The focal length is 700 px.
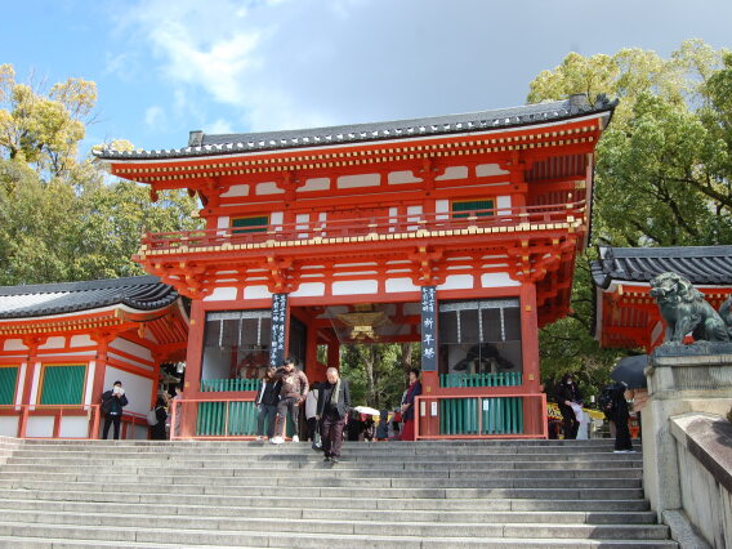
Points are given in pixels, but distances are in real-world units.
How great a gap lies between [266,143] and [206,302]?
156 inches

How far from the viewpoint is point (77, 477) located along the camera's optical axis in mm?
11019

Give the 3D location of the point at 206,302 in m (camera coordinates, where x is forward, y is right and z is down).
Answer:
(16.59, -3.76, 0.65)

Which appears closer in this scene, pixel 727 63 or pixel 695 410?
pixel 695 410

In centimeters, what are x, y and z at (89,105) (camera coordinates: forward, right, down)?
(3826, -1502, -921)

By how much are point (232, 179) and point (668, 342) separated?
12321mm

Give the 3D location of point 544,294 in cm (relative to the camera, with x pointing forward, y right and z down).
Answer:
(1725, 441, 49)

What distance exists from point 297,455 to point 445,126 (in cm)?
782

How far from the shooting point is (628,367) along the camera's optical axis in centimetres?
1383

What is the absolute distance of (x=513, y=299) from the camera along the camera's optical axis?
15.1m

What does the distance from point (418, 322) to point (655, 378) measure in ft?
38.2

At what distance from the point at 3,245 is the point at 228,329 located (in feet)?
57.1

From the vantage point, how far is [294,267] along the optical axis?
53.4 feet

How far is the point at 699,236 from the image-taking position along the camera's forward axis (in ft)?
75.4

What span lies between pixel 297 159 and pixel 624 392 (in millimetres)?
8975

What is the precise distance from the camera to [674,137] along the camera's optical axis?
22220 mm

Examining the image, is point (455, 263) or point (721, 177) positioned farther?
point (721, 177)

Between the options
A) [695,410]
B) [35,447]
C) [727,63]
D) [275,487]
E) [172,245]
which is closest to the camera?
[695,410]

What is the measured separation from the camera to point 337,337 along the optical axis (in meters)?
19.9

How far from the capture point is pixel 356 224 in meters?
17.0

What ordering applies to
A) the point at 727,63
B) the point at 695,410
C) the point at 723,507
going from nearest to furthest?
1. the point at 723,507
2. the point at 695,410
3. the point at 727,63

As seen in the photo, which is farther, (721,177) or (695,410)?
(721,177)

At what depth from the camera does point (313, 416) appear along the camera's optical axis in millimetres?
14106
